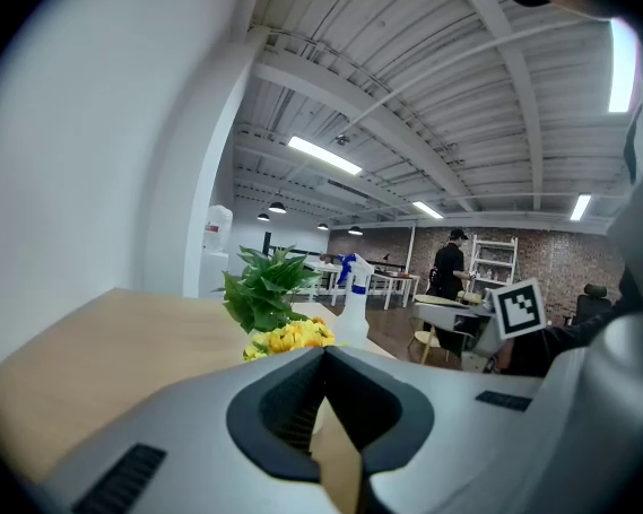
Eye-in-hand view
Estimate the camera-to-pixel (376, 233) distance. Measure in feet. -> 15.9 feet
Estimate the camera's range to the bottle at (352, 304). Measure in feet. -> 1.3 feet
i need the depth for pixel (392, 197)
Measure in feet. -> 14.0 feet
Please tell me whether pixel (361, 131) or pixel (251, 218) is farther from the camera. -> Pixel (251, 218)
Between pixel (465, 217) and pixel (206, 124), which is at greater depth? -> Pixel (465, 217)
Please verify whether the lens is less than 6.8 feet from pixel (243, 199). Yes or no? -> No
